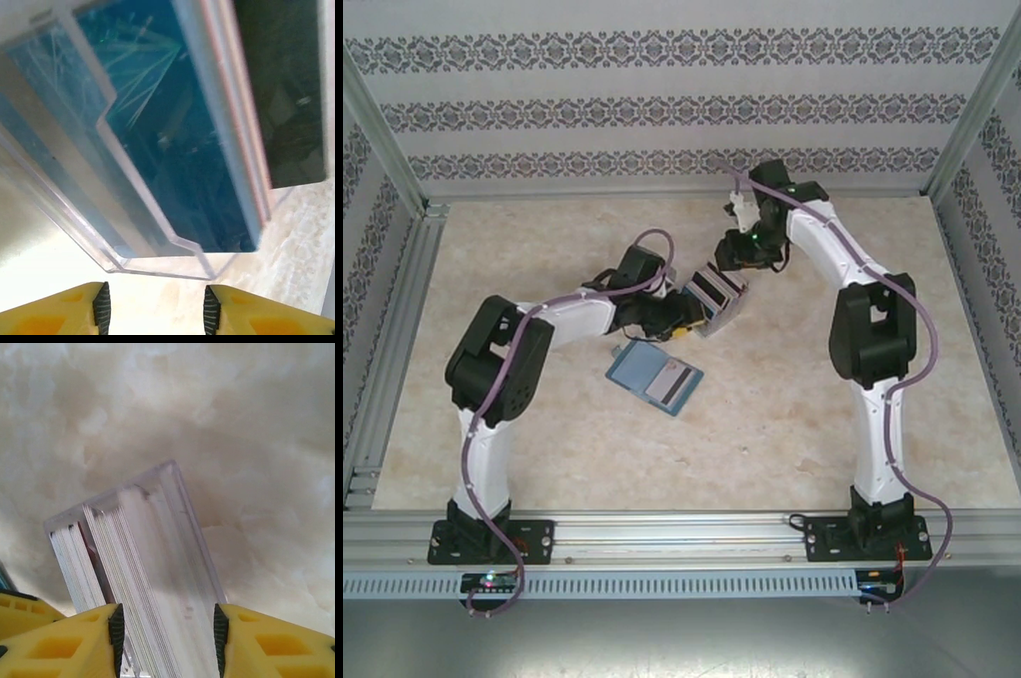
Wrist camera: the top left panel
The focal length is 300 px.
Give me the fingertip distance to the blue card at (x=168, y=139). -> Around 0.050 m.
